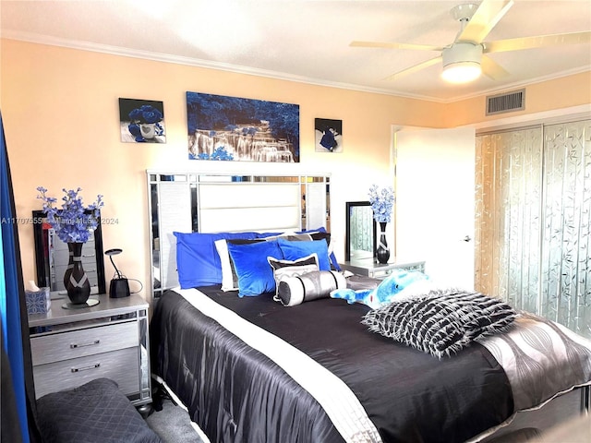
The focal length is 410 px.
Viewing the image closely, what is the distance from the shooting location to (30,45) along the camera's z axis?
269 cm

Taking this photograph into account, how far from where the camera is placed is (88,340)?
96.1 inches

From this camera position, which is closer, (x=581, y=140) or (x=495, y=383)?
(x=495, y=383)

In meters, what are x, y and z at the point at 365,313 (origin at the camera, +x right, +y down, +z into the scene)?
(0.39, 0.52, 2.31)

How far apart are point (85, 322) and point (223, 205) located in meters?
1.37

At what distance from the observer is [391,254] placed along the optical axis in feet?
14.7

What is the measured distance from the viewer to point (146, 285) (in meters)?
3.13

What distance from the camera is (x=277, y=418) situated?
1539 mm

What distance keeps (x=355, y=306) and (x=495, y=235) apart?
8.93ft

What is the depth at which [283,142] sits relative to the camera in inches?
145

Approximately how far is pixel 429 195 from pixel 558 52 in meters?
1.64

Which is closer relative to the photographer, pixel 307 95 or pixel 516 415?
pixel 516 415

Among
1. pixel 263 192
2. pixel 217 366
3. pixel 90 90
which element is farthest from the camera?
pixel 263 192

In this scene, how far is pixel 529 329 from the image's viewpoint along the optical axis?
198cm

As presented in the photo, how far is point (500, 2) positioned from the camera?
1.72 metres

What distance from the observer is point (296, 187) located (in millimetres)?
3750

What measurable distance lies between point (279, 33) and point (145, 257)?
6.15 feet

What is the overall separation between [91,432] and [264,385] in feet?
2.80

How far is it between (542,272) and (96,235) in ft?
13.2

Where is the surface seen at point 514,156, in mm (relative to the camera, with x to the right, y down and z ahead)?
(2257, -670, 4227)

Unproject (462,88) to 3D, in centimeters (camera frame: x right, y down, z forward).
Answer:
(173, -139, 427)

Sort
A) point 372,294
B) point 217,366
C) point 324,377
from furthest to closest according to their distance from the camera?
point 372,294, point 217,366, point 324,377

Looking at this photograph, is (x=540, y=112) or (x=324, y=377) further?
(x=540, y=112)
